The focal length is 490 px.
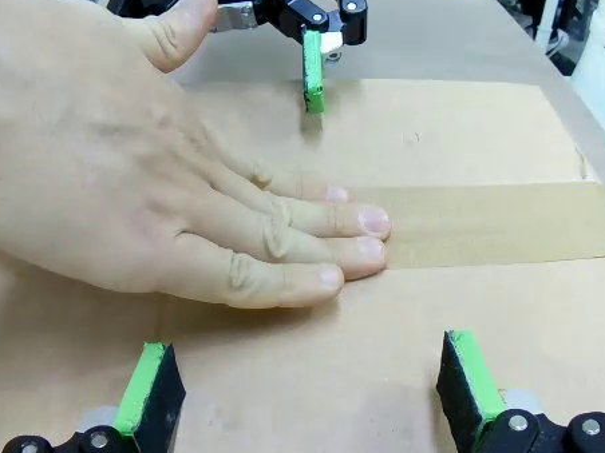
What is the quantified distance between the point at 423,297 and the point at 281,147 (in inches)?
4.04

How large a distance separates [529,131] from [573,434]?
0.197 m

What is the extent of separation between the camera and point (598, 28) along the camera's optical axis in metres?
0.538

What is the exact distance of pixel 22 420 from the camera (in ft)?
0.420

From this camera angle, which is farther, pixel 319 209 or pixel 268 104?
pixel 268 104

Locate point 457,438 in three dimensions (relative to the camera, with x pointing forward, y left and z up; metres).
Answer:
(0.118, -0.042, -0.057)

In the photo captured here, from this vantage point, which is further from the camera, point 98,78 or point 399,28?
point 399,28

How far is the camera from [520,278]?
7.15 inches

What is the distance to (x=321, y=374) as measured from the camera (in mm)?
156

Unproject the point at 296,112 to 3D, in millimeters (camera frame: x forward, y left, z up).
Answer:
(252, 3, 60)

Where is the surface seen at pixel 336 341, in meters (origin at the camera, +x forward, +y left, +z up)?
(0.164, -0.012, -0.040)

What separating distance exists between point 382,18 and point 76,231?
0.542 metres

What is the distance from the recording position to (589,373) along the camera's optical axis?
0.145 m

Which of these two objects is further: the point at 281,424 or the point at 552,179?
the point at 552,179

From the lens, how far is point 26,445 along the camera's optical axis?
88 millimetres

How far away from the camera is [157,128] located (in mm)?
139

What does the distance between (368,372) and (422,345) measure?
0.071 feet

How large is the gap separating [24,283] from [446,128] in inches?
8.48

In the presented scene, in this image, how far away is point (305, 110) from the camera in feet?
0.832

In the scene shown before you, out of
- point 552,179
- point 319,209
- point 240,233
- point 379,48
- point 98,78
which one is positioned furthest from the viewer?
point 379,48

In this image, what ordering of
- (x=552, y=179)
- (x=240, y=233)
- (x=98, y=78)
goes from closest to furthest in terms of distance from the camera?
(x=98, y=78), (x=240, y=233), (x=552, y=179)

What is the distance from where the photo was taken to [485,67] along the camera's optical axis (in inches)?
19.45

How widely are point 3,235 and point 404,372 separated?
5.18 inches
